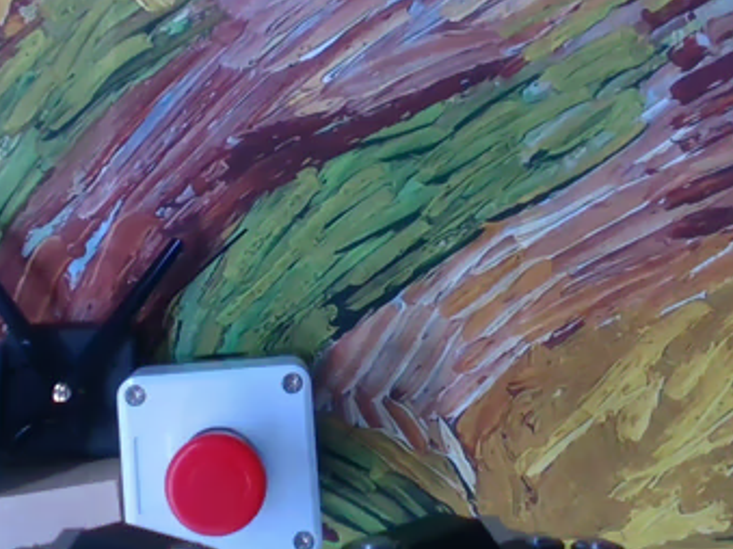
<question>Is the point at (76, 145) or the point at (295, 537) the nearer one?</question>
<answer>The point at (295, 537) is nearer.</answer>
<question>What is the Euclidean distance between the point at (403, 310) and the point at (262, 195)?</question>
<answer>About 79 millimeters, straight-line.</answer>
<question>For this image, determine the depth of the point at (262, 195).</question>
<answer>Its depth is about 424 millimeters.</answer>
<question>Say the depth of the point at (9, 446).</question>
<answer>Roughly 404 millimeters.</answer>
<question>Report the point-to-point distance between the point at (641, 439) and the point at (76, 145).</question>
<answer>approx 279 millimeters</answer>
